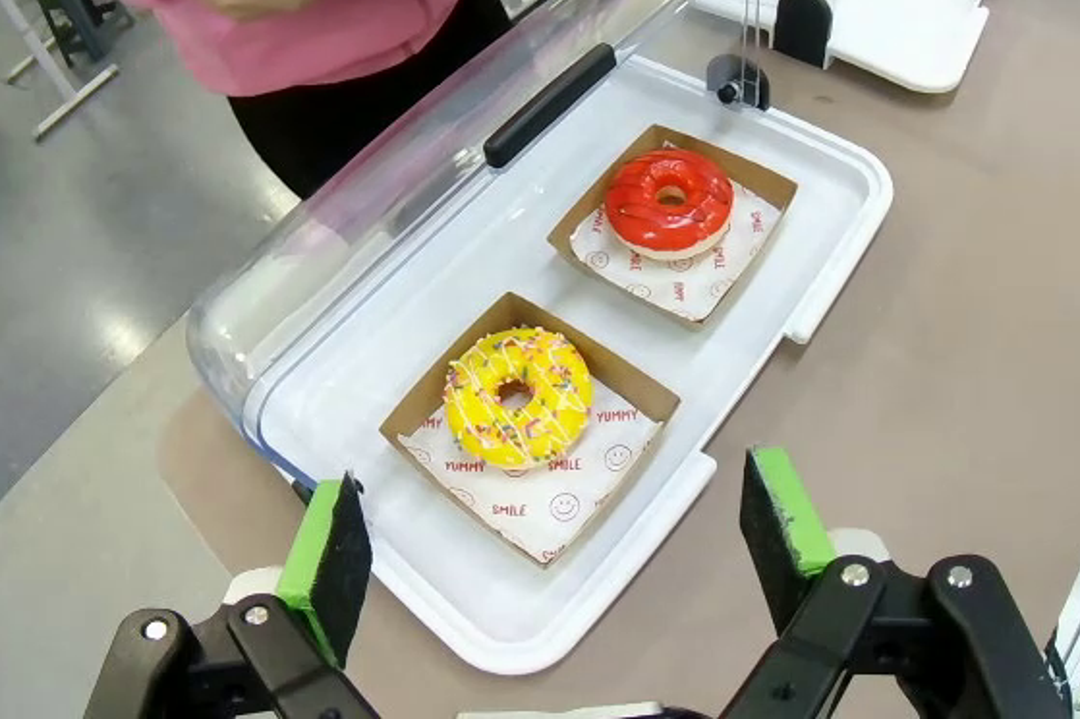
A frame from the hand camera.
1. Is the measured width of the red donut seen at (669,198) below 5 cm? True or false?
false
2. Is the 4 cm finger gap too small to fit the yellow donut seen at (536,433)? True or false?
true
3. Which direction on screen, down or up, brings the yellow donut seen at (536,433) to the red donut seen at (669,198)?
up
